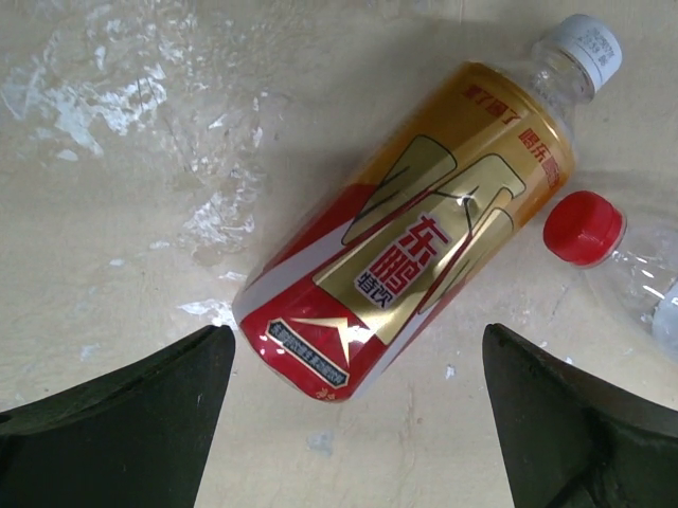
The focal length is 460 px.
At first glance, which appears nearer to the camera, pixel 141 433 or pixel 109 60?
pixel 141 433

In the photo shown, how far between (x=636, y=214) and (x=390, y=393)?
0.546 feet

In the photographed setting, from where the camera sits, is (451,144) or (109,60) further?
(109,60)

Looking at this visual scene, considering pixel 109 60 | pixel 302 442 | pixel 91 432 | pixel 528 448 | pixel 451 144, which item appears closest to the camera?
pixel 91 432

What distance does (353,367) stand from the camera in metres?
0.177

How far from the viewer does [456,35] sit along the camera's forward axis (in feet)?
0.672

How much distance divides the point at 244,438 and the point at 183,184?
0.145 m

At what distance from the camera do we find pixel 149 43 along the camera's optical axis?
0.204 m

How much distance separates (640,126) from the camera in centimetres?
21.8

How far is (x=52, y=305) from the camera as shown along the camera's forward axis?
0.237 metres

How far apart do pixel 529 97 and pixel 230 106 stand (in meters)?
0.130

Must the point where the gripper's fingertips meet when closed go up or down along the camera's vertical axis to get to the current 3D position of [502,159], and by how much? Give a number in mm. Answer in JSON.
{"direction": "up", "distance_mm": 59}

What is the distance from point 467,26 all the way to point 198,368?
0.601 ft

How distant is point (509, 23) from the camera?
203 millimetres

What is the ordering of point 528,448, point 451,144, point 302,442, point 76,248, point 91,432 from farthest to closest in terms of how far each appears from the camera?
point 302,442 → point 76,248 → point 451,144 → point 528,448 → point 91,432

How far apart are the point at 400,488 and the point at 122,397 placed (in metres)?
0.235

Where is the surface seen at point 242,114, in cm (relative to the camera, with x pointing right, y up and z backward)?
(-4.4, 6.4, -21.3)

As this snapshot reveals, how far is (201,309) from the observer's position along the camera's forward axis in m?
0.240

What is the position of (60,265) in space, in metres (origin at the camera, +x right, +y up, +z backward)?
(-0.134, -0.005, -0.231)

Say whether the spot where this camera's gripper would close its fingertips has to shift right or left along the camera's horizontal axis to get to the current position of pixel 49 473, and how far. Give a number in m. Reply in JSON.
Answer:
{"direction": "left", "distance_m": 0.048}

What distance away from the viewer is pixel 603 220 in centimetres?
18.5

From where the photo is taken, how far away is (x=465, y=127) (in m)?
0.159

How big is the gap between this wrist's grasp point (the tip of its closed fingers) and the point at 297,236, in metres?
0.051

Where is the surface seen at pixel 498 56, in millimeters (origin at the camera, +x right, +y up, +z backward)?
(75, 92, -207)

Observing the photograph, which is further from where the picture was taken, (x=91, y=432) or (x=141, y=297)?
(x=141, y=297)

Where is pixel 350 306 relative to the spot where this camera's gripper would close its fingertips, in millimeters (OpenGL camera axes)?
(-2, 6, -21)

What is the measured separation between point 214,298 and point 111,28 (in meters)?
0.129
